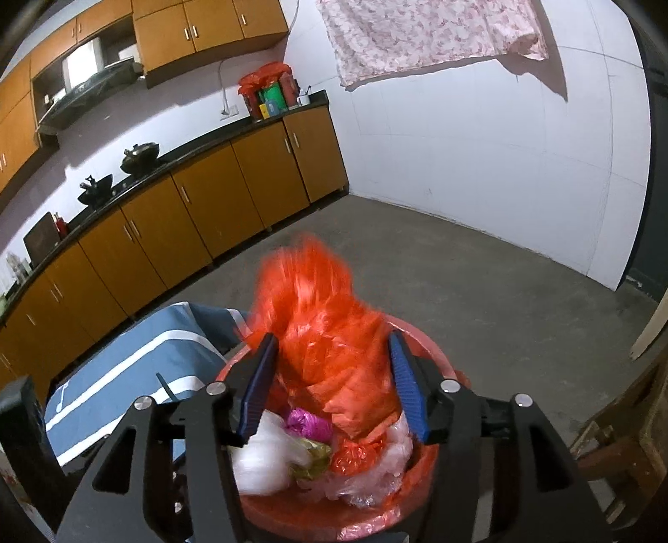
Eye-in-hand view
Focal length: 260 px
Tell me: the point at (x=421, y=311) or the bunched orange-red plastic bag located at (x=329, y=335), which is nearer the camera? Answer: The bunched orange-red plastic bag located at (x=329, y=335).
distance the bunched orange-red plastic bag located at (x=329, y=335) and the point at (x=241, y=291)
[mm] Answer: Approx. 1335 mm.
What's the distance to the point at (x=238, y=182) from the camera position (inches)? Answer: Approx. 58.2 in.
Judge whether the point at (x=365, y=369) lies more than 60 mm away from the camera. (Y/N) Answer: Y.
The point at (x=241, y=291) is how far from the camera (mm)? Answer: Approx. 1344 mm.
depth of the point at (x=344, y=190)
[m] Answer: Approx. 2.002 m.
